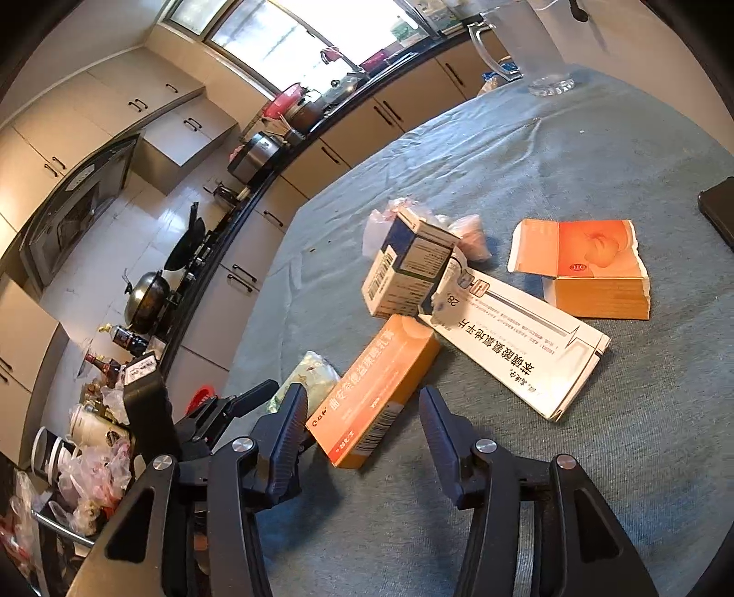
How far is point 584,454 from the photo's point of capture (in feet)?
0.29

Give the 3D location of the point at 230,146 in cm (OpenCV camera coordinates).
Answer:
(-106.2, -137.9, 179.3)

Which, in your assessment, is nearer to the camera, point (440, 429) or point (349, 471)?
point (440, 429)

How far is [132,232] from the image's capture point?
117.5cm

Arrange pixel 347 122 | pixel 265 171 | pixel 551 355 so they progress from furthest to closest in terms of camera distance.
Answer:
pixel 265 171
pixel 347 122
pixel 551 355

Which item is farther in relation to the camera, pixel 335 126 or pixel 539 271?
pixel 335 126

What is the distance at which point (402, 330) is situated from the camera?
0.599ft

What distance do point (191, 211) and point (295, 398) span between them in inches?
47.40

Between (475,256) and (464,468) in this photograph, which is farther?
(475,256)

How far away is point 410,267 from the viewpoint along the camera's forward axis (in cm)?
17.9

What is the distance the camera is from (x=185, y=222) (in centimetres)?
148.0

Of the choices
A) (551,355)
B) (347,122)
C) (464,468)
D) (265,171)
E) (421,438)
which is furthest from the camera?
(265,171)

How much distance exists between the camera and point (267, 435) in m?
0.09

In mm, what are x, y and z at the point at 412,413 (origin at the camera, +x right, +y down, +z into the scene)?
(32, 62, 171)

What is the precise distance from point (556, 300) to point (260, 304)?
436 millimetres

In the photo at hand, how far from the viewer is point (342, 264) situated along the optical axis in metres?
0.33

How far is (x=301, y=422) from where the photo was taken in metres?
0.11

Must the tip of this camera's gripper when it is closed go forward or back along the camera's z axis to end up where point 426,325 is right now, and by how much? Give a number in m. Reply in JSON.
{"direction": "forward", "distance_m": 0.059}

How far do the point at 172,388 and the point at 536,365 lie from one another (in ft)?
3.31

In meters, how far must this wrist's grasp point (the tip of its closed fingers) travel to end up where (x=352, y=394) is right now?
0.05

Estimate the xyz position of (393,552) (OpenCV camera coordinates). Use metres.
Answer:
(0.018, 0.136, 0.119)

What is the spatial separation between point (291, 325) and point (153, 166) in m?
1.71

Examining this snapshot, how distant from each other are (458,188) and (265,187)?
141.0 cm

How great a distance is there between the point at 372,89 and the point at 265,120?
1.00 metres

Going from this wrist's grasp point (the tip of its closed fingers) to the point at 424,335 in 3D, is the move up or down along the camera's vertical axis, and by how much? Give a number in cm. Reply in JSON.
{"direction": "up", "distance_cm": 2.5}

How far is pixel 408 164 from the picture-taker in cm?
37.1

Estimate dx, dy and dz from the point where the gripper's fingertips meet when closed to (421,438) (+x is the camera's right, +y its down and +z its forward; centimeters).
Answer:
(3.5, 3.7, 2.7)
